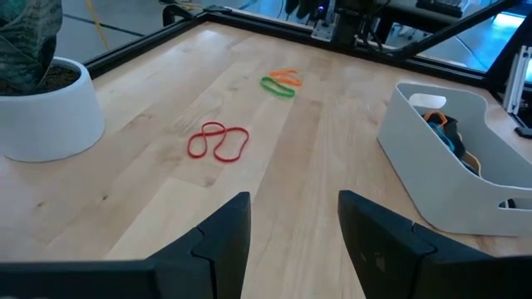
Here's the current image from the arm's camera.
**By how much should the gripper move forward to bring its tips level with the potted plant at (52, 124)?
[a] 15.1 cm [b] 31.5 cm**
a

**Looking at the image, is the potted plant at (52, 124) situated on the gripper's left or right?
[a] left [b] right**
a

